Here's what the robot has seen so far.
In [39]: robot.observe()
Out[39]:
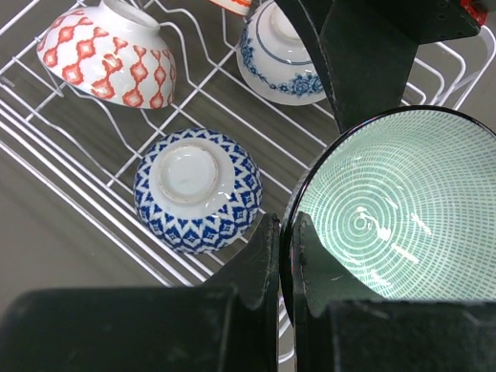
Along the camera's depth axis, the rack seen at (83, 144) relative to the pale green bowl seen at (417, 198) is farther.
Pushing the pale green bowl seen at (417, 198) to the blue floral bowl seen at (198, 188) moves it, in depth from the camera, farther
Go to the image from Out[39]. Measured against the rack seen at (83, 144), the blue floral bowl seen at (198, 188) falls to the right in the image.
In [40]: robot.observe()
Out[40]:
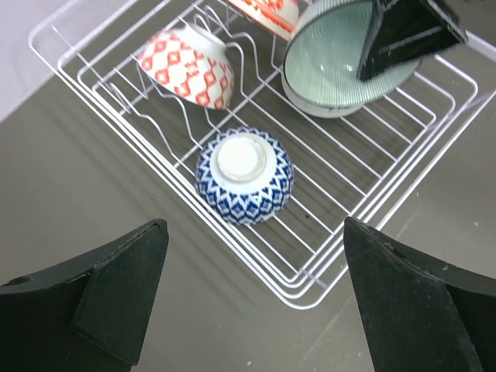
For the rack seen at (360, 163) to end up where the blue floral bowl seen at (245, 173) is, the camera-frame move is 0.144 metres left, 0.017 metres down and 0.076 metres back.
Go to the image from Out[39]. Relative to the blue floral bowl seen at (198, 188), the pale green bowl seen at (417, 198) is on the right in the image.
